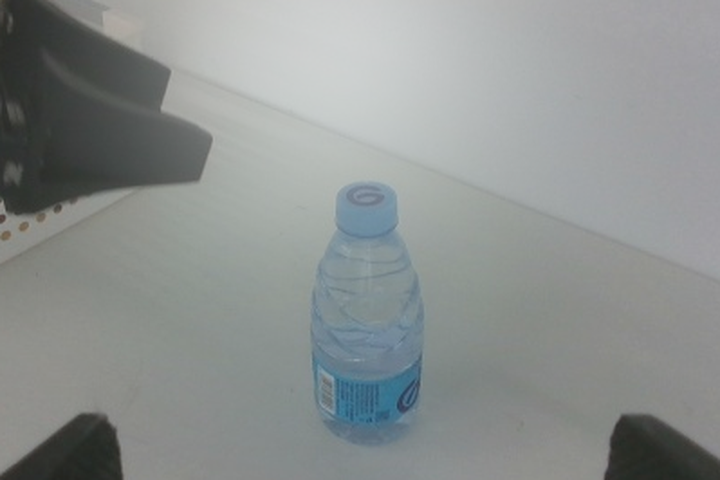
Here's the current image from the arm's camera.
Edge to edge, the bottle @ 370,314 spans 6.2 cm.
